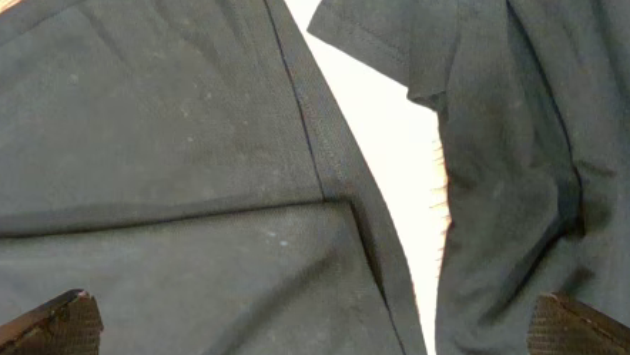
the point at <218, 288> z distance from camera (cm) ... 30.9
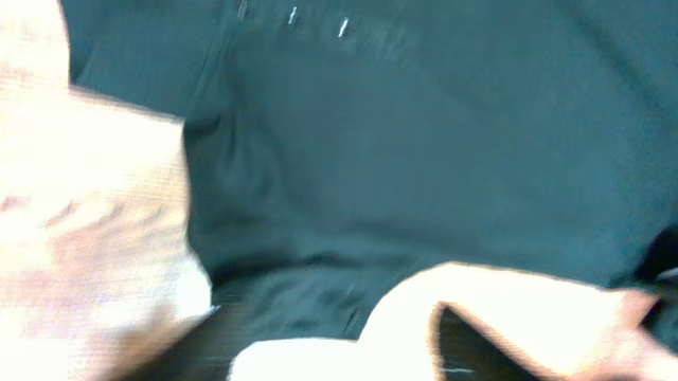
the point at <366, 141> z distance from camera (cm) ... 29.3
